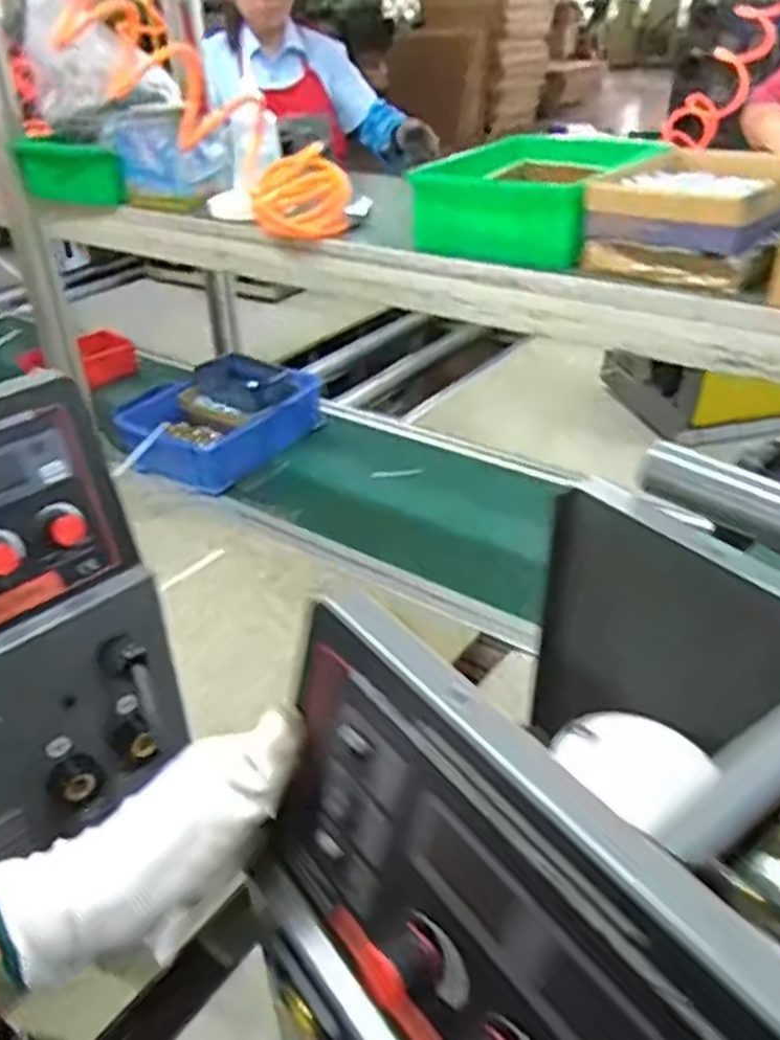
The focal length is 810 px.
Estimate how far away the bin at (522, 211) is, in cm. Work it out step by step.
Edges: (415, 246), (669, 147)
Physical span ~ 28.8 cm
Apparent span = sqrt((669 - 415)**2 + (246 - 147)**2) = 273 px
Depth = focal length * physical span / apparent span = 810 * 28.8 / 273 = 85.5 cm
